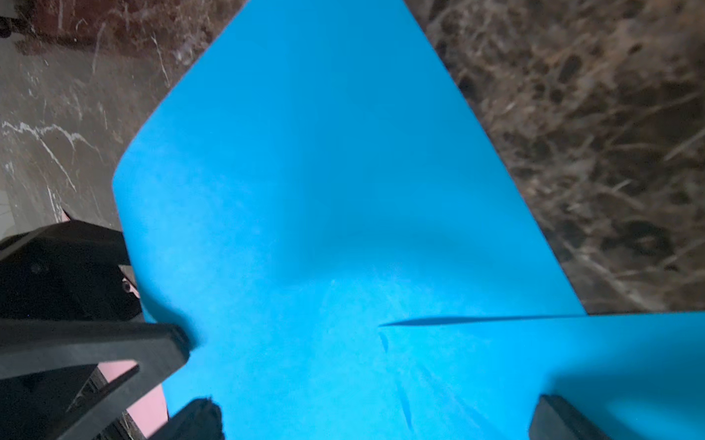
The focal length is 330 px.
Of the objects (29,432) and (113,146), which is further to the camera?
(113,146)

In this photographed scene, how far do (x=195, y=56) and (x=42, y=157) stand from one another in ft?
1.01

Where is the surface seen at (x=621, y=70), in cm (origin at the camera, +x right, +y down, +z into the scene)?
(5.8, -3.0, 6.8)

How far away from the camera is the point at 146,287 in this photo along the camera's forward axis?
0.14 metres

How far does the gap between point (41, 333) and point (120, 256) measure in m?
0.05

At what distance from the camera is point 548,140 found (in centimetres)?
7.9

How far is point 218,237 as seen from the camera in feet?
0.44

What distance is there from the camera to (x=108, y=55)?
0.22 meters

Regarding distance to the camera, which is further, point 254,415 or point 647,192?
point 254,415

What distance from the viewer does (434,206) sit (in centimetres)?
9.7

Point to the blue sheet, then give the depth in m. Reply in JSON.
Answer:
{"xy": [340, 186], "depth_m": 0.111}

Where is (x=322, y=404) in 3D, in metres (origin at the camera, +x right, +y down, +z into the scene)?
(-0.012, 0.073, 0.142)

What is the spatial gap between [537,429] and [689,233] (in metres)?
0.07

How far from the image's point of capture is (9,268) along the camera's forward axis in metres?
0.13

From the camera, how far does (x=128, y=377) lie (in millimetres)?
115

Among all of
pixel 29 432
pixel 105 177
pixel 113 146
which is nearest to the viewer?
pixel 29 432

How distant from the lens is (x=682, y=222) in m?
0.07

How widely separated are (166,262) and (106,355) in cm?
4.0
